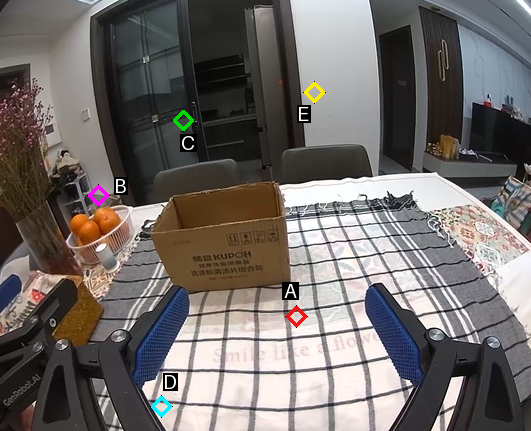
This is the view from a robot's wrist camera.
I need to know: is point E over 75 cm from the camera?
yes

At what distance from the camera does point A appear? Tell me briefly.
35.9 cm.

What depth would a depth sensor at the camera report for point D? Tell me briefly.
About 22.6 cm from the camera.

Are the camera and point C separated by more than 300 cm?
no

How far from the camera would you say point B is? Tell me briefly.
Somewhere near 157.5 cm.

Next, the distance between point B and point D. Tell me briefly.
Estimated: 189.4 cm.

